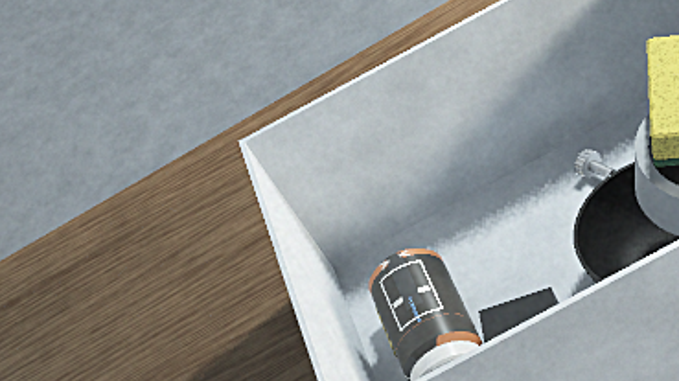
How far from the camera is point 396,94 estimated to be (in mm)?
940

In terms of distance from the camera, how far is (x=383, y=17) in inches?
113.39

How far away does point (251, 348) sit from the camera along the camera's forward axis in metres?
1.02

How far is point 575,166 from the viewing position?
38.30 inches

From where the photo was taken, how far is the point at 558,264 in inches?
36.80

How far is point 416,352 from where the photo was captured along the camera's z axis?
83.6 cm

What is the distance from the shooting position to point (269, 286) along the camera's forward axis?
3.489 ft

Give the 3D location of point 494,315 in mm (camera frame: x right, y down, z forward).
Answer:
(114, 92, 855)

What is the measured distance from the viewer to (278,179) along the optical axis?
96.3cm

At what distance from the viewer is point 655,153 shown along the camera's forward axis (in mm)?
779

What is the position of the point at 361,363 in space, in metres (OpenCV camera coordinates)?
(0.018, 0.134, 0.912)
